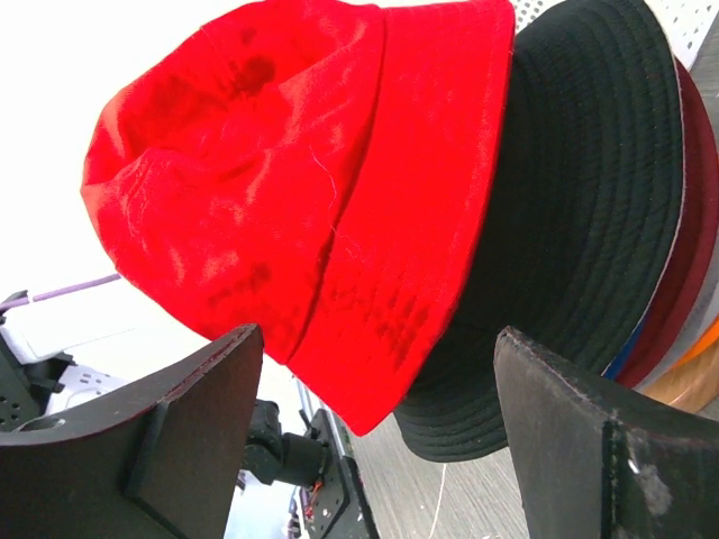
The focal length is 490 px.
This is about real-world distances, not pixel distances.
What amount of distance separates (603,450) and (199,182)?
16.8 centimetres

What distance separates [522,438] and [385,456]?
462mm

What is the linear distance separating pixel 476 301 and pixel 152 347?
2.596 feet

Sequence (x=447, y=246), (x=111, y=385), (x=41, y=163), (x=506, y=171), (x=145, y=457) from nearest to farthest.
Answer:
(x=145, y=457)
(x=447, y=246)
(x=506, y=171)
(x=111, y=385)
(x=41, y=163)

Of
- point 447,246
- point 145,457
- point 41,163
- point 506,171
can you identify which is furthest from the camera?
point 41,163

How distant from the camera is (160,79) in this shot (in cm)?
22.7

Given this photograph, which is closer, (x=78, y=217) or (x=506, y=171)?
(x=506, y=171)

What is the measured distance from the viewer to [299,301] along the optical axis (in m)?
0.19

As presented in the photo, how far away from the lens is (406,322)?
0.18m

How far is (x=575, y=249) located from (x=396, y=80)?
97 millimetres

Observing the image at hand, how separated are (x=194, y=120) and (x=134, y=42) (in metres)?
0.62

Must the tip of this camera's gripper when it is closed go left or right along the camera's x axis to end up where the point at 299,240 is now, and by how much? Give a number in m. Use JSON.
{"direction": "left", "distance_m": 0.027}

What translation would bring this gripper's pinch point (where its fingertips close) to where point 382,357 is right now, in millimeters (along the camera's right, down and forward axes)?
(5, 16, 46)

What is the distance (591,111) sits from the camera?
19.3cm

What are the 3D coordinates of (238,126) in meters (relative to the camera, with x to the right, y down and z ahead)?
(-0.053, -0.063, 0.219)

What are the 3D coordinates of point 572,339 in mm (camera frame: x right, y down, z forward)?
(90, 30, 200)

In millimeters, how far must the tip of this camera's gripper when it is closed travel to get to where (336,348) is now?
57

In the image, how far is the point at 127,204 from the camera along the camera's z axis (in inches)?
7.80

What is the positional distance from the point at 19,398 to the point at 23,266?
14.42 inches

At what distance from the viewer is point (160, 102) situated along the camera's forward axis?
0.23 meters

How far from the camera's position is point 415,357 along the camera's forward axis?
0.619 ft

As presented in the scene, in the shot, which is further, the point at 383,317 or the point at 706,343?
the point at 706,343

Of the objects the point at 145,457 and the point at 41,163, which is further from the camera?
the point at 41,163

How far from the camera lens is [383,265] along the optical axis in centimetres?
17.7

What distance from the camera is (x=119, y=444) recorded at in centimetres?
7.1

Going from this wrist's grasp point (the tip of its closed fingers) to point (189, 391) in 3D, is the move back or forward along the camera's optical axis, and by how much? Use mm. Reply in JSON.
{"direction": "back", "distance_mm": 54}

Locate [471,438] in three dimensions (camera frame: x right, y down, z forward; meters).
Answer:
(0.058, 0.088, 0.248)
